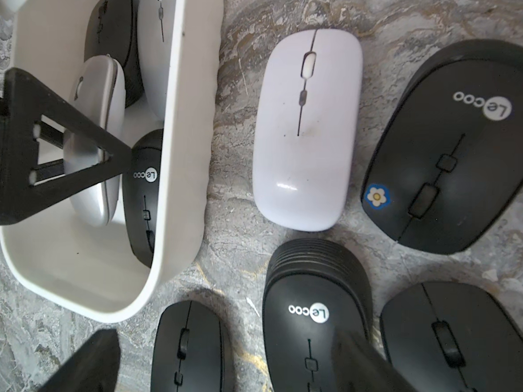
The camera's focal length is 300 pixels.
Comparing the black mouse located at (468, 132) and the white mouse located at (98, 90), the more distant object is the white mouse.
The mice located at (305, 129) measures 2.2 inches across.
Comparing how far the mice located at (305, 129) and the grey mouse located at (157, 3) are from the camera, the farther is the grey mouse.
